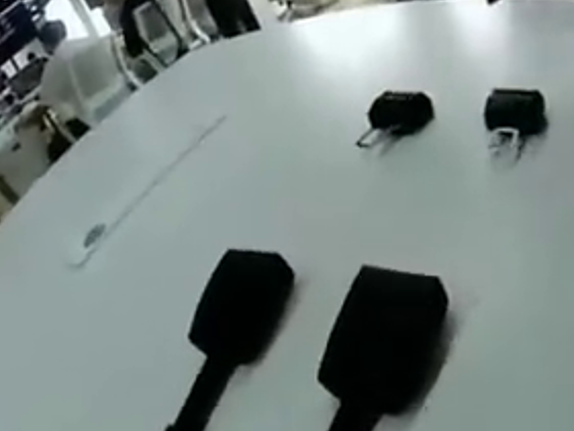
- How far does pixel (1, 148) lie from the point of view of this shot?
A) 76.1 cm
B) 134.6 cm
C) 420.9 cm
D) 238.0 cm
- D
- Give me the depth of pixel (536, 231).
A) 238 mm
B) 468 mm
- A
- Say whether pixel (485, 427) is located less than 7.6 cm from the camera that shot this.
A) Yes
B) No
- B
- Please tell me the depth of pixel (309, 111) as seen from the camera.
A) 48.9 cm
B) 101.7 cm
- A
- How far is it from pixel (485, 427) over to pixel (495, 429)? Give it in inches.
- 0.2 in
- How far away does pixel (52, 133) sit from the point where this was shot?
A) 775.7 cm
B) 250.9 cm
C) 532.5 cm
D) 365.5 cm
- B
